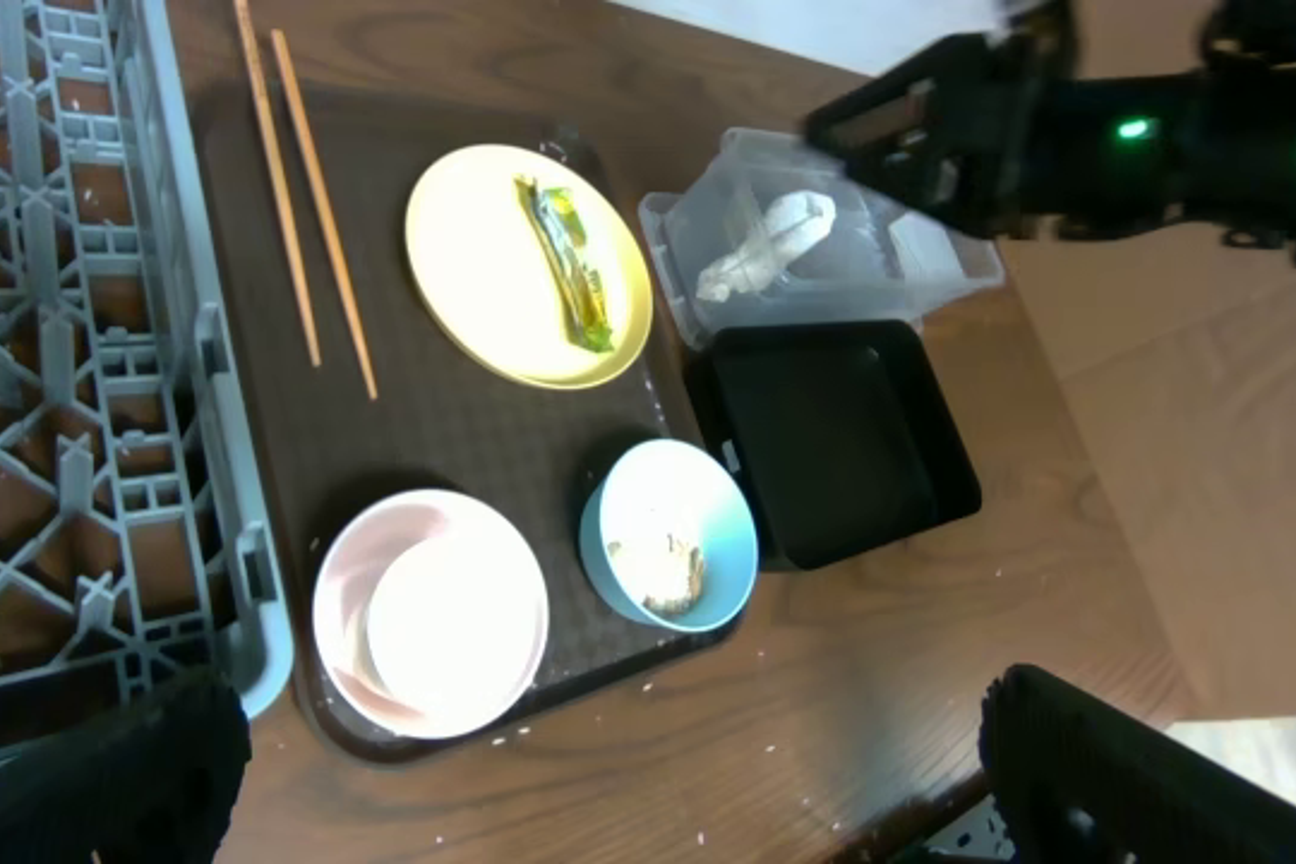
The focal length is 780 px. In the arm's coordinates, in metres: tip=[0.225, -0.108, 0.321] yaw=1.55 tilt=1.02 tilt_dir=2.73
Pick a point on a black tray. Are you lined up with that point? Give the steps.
Black tray: pixel (471, 433)
Spot straight below the gripper: (205, 773)
Gap right in the picture ≈ 0.107 m
Gap up in the picture ≈ 0.195 m
Picture right, in the arm's axes = (cos(yaw), sin(yaw)) = (cos(1.55), sin(1.55)) = (0.021, 1.000)
Picture up, in the arm's axes = (-sin(yaw), cos(yaw)) = (-1.000, 0.021)
Move = gap right × picture right + gap up × picture up = 0.107 × (0.021, 1.000) + 0.195 × (-1.000, 0.021) = (-0.193, 0.111) m
New position = tip + move = (0.225, -0.108) + (-0.193, 0.111) = (0.032, 0.003) m
Length of the move = √((-0.193)² + 0.111²) = 0.223 m
Lined up (within 0.02 m)? 0.223 ≥ 0.02, so no
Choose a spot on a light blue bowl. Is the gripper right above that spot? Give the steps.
Light blue bowl: pixel (670, 481)
Spot straight below the gripper: (205, 773)
Gap right in the picture ≈ 0.240 m
Gap up in the picture ≈ 0.187 m
Picture right, in the arm's axes = (cos(yaw), sin(yaw)) = (cos(1.55), sin(1.55)) = (0.021, 1.000)
Picture up, in the arm's axes = (-sin(yaw), cos(yaw)) = (-1.000, 0.021)
Move = gap right × picture right + gap up × picture up = 0.240 × (0.021, 1.000) + 0.187 × (-1.000, 0.021) = (-0.182, 0.244) m
New position = tip + move = (0.225, -0.108) + (-0.182, 0.244) = (0.043, 0.136) m
Length of the move = √((-0.182)² + 0.244²) = 0.304 m
Lined up (within 0.02 m)? 0.304 ≥ 0.02, so no
